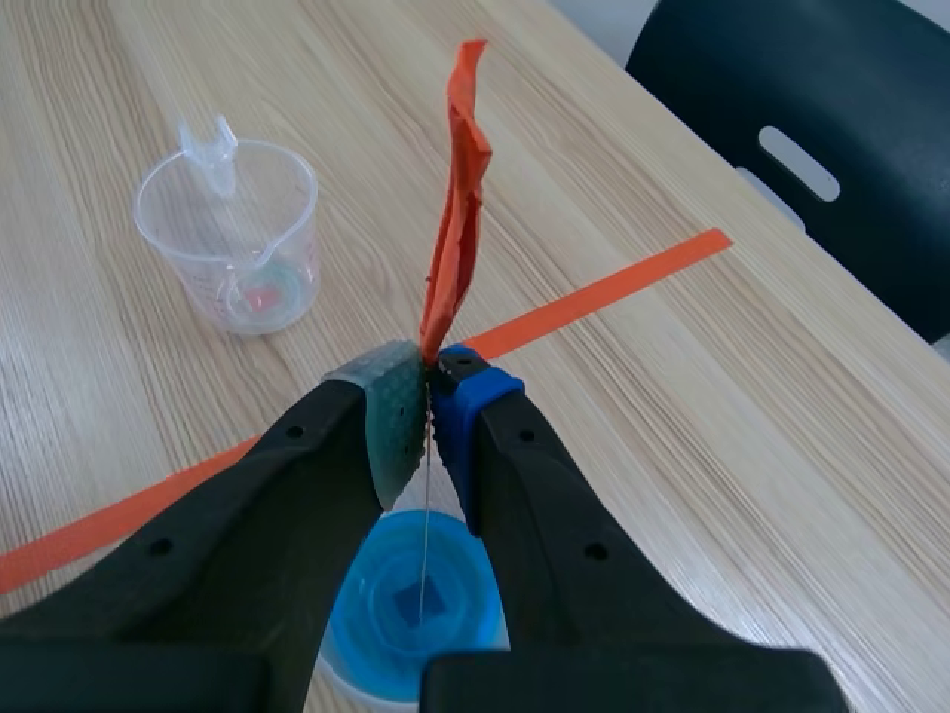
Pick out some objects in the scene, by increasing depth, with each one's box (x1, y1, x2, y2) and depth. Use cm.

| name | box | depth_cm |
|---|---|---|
| blue cup | [318, 511, 508, 710] | 26.7 |
| orange tape strip | [0, 230, 732, 594] | 28.9 |
| clear plastic cup | [134, 117, 319, 334] | 35.9 |
| black plastic chair | [626, 0, 950, 342] | 51.9 |

